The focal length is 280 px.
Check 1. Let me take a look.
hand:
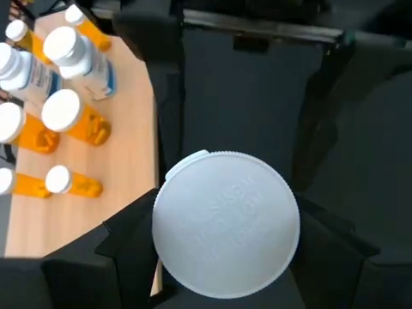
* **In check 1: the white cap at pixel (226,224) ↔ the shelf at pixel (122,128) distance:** 27.0 centimeters
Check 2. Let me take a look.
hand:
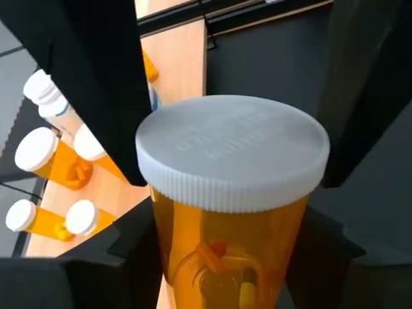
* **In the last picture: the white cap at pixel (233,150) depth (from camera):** 5.5 centimeters
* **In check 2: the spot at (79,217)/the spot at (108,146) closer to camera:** the spot at (108,146)
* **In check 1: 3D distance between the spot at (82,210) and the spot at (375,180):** 31.6 centimeters
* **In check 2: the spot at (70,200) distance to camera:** 29.6 centimeters
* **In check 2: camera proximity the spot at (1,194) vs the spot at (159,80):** the spot at (159,80)
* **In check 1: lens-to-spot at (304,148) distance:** 14.2 centimeters
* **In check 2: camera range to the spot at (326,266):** 6.8 centimeters
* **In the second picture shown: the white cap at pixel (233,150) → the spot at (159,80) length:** 30.6 centimeters
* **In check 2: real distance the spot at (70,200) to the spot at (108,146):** 26.9 centimeters
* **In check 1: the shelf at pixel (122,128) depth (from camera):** 32.6 centimeters
